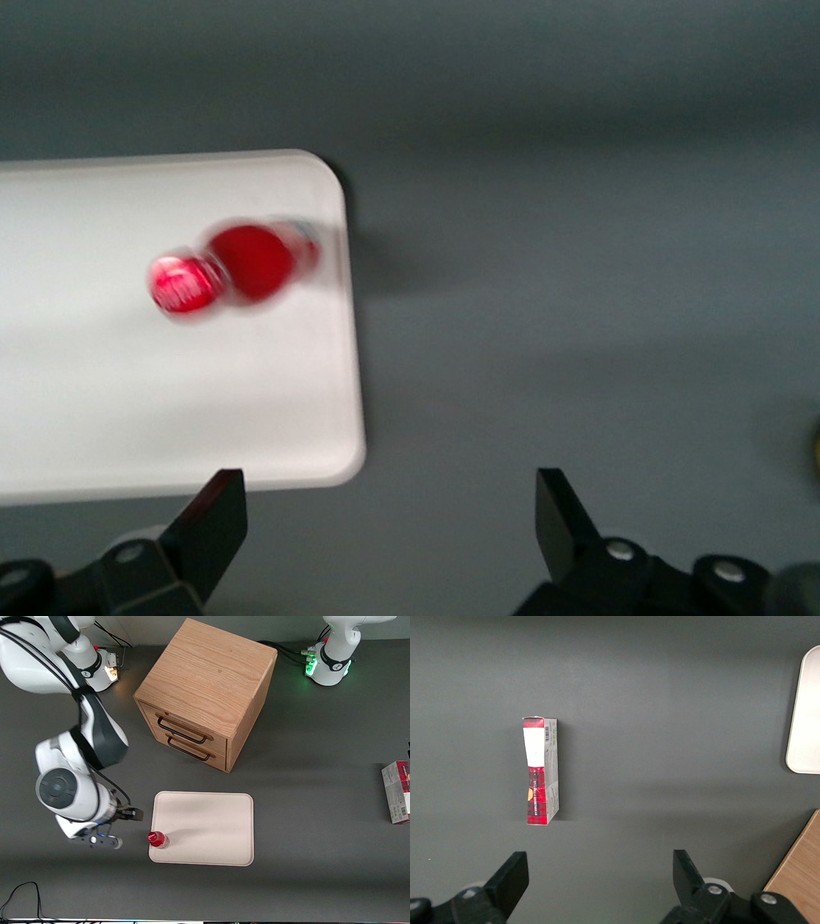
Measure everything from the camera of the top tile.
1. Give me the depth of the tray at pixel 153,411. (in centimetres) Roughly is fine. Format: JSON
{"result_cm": 40}
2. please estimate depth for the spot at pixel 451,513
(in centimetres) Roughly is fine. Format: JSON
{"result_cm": 43}
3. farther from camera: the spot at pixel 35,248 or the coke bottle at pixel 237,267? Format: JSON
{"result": "spot at pixel 35,248"}
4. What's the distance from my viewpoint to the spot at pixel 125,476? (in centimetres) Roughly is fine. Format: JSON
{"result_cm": 41}
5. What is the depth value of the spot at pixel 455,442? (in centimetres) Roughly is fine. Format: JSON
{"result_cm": 42}
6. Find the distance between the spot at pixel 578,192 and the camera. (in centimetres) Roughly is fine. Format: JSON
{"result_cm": 38}
